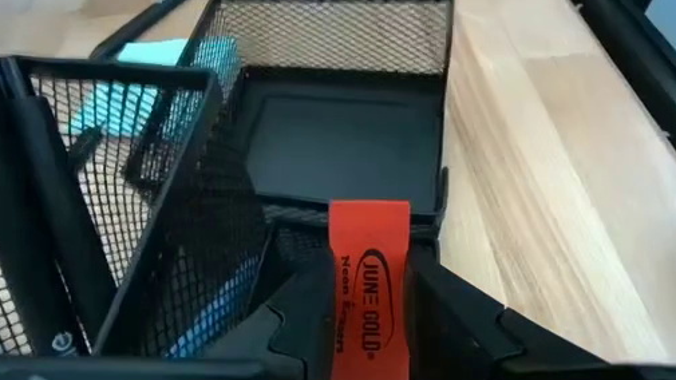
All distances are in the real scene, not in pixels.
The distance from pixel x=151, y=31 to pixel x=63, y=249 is 22.6 cm.
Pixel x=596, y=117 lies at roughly 21.7 cm from the camera.
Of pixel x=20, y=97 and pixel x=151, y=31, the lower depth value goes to pixel x=20, y=97.
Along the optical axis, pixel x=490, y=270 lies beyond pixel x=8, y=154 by 8.5 cm.
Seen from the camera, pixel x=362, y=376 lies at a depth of 9.6 cm.
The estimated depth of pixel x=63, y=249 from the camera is 9.2 cm.
